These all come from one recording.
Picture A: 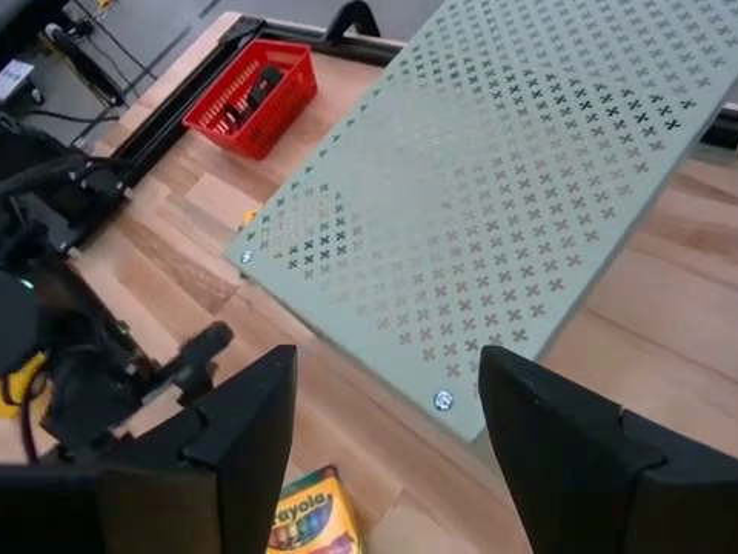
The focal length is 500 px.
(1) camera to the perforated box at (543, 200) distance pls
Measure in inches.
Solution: 11.0 in.
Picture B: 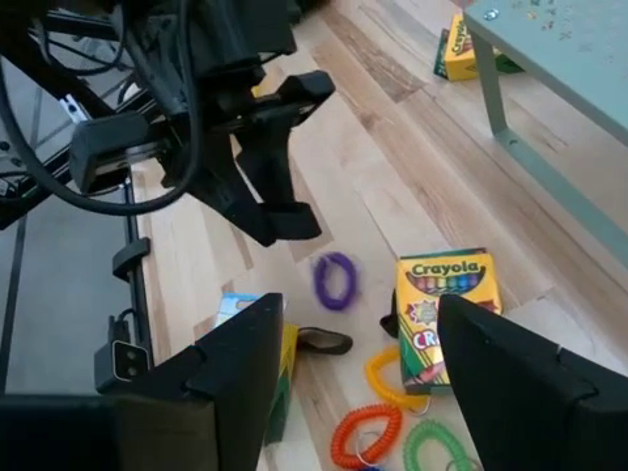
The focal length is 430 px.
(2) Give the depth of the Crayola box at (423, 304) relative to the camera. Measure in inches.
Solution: 12.2 in.
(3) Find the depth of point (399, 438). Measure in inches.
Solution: 12.1 in.
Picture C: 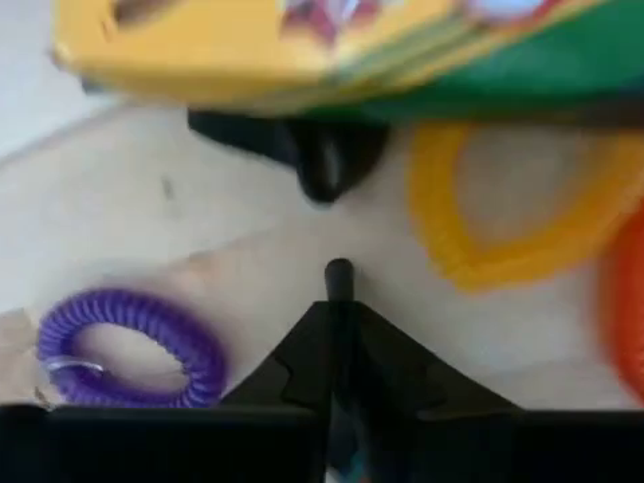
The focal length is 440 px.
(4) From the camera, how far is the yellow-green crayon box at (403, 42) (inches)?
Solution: 2.2 in.
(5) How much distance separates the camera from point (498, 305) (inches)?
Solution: 4.2 in.
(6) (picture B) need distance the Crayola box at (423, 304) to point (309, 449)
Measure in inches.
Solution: 5.8 in.
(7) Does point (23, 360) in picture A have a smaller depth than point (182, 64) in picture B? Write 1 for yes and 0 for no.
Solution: 0
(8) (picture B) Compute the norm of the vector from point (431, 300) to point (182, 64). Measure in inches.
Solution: 8.9 in.
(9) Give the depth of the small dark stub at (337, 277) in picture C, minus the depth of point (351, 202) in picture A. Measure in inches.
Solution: -8.8 in.
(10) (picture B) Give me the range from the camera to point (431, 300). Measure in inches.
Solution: 12.2 in.
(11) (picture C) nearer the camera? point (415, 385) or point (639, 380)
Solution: Point (415, 385).
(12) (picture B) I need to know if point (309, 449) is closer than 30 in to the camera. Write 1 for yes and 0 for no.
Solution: 1
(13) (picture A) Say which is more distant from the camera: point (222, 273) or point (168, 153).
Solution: Point (168, 153).
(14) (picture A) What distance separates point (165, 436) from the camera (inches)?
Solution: 2.5 in.
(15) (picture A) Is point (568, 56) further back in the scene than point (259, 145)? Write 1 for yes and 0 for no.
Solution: 0
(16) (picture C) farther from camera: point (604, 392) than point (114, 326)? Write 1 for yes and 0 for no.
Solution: 0
